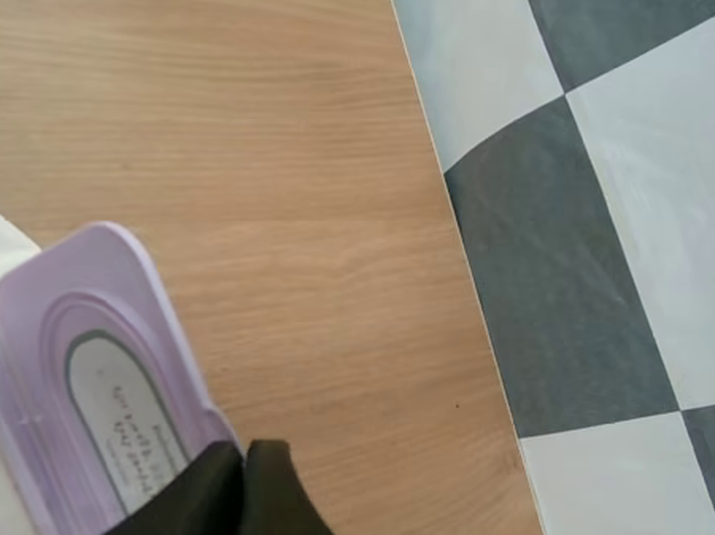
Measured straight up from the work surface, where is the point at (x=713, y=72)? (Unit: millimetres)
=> Measured up from the work surface, the point at (x=713, y=72) is at 132 mm.
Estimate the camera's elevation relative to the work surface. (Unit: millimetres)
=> The lens's height over the work surface is 236 mm.
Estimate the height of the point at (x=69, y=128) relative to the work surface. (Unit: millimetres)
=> The point at (x=69, y=128) is 0 mm above the work surface.
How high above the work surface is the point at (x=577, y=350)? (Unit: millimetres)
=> Relative to the work surface, the height of the point at (x=577, y=350) is 41 mm.
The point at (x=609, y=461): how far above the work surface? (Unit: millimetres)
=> The point at (x=609, y=461) is 41 mm above the work surface.
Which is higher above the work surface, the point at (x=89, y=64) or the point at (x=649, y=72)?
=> Of the point at (x=89, y=64) and the point at (x=649, y=72), the point at (x=649, y=72) is higher.
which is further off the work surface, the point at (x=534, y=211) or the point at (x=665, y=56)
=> The one that's higher is the point at (x=665, y=56).
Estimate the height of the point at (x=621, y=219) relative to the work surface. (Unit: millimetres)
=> The point at (x=621, y=219) is 80 mm above the work surface.
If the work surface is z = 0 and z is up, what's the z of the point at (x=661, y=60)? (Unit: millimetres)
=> Relative to the work surface, the height of the point at (x=661, y=60) is 117 mm.
